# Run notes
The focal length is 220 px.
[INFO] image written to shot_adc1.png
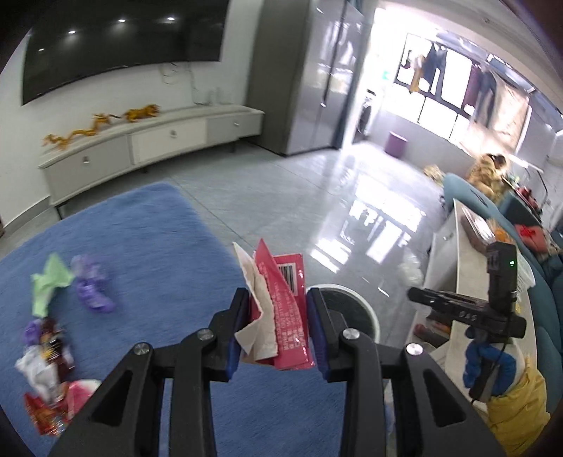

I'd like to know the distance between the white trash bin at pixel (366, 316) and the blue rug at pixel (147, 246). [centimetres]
54 centimetres
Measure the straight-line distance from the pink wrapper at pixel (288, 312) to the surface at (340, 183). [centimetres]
177 centimetres
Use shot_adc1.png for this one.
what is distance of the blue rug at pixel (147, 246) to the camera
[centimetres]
30 centimetres
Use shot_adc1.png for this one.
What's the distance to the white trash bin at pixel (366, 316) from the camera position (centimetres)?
53 centimetres
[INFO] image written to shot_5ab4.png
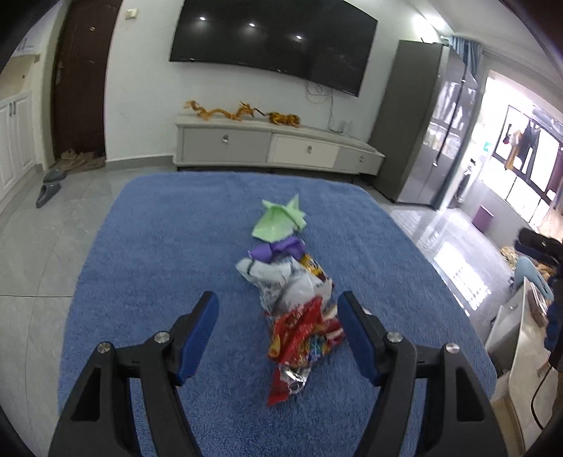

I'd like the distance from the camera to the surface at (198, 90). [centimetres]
119 centimetres
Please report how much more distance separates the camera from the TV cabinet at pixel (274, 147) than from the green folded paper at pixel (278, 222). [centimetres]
115 centimetres
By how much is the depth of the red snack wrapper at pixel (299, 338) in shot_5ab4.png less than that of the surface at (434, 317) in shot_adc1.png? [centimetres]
50 centimetres
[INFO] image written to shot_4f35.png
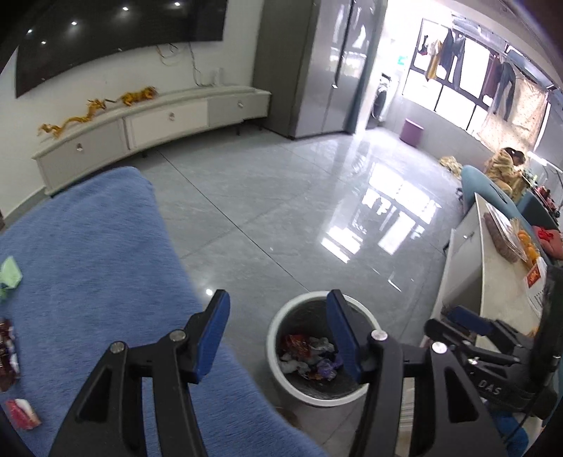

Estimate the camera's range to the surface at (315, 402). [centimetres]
29 centimetres
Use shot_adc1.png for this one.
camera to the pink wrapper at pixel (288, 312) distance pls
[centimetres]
10 centimetres
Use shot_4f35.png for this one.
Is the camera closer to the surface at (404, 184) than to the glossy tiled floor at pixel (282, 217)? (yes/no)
No
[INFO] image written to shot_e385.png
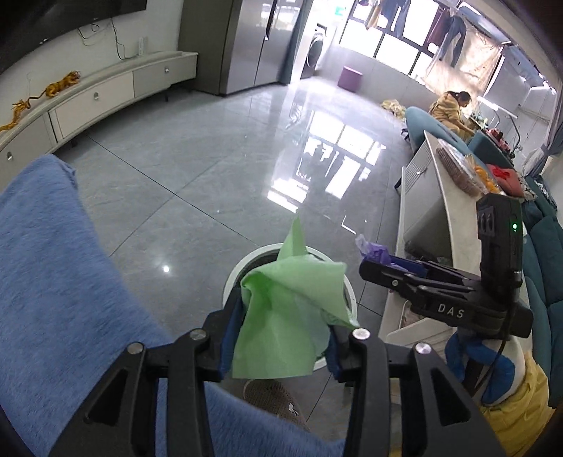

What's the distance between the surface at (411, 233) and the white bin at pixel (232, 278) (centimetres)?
65 centimetres
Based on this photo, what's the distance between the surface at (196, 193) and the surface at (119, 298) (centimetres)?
76 centimetres
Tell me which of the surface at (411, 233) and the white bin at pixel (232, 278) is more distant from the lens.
The surface at (411, 233)
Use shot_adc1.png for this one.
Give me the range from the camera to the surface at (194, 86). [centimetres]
136 centimetres
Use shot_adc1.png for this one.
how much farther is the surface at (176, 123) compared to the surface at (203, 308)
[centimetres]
99 centimetres
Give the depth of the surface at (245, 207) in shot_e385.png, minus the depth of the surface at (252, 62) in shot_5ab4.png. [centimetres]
-31 centimetres
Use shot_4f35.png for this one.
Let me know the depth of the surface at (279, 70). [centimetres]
140 centimetres
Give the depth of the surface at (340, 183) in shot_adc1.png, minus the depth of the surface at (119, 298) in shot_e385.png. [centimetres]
160 centimetres
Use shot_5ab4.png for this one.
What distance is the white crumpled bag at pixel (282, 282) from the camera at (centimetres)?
21 centimetres
